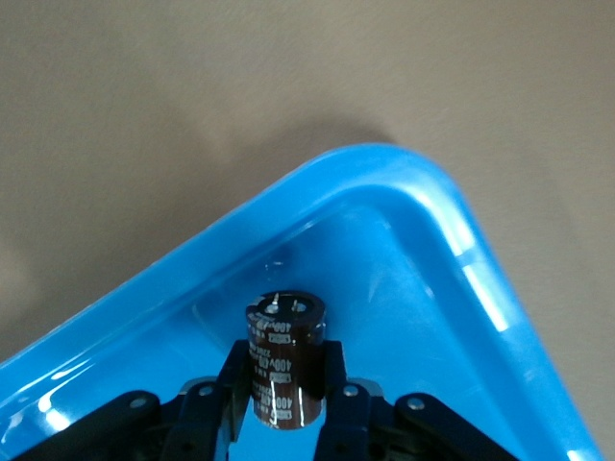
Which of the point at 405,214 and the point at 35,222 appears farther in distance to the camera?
the point at 35,222

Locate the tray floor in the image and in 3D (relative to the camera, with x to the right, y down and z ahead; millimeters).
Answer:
[404, 288], at (40, 23, 157)

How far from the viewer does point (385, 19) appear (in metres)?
0.13

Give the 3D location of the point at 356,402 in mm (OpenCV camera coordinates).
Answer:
(14, 51, 112)

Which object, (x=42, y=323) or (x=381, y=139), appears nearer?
(x=381, y=139)

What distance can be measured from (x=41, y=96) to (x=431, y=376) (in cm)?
19.8

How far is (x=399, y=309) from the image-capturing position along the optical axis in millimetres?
160

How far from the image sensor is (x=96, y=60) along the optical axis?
0.444ft

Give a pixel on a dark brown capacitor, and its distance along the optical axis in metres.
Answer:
(283, 331), 0.127 metres

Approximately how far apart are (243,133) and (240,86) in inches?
0.66

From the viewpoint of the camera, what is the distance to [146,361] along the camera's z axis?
0.540 ft

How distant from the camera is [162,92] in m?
0.14

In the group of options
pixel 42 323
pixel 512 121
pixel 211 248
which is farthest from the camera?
pixel 42 323

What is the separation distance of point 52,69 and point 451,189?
14.8 cm

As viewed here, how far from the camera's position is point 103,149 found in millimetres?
144

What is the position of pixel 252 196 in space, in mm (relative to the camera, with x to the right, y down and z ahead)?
(-23, -15, 149)

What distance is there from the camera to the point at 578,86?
139 mm

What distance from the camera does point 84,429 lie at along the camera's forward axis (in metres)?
0.10

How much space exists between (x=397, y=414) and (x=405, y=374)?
0.06m
